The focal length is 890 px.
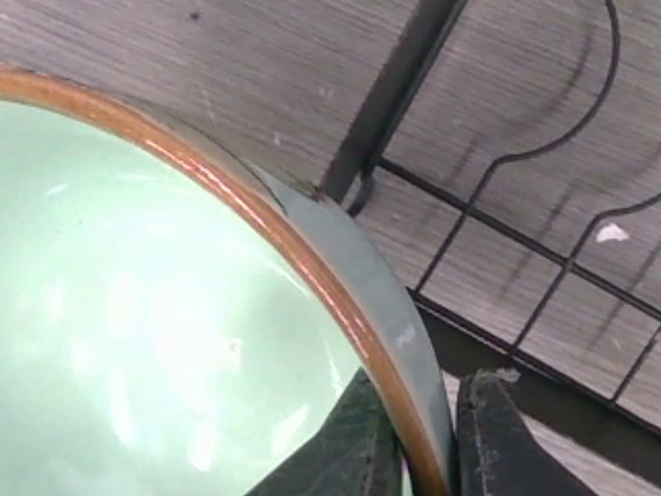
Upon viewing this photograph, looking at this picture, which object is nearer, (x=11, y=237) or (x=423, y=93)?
(x=11, y=237)

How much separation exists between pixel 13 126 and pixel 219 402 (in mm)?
60

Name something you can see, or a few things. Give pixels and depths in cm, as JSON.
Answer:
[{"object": "pale green bowl", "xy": [52, 303], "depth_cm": 16.1}]

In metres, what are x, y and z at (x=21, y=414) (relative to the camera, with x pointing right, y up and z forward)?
(-0.054, -0.030, 0.166)

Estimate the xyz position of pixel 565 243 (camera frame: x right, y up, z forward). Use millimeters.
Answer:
(78, 1, 290)

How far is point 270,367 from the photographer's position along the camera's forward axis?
6.17 inches

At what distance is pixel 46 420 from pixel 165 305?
1.25 inches

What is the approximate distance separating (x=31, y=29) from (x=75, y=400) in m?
0.192

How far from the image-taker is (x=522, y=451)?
10.1 centimetres

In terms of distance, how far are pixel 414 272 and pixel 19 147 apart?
182mm

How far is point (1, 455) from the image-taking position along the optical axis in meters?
0.166

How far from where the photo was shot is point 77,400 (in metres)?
0.167

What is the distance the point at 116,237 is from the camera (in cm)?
15.4

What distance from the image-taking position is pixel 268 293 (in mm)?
153

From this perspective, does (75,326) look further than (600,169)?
No

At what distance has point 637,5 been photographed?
0.275 m

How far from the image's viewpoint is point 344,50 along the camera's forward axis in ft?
0.977

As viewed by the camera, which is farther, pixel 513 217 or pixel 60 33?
pixel 60 33
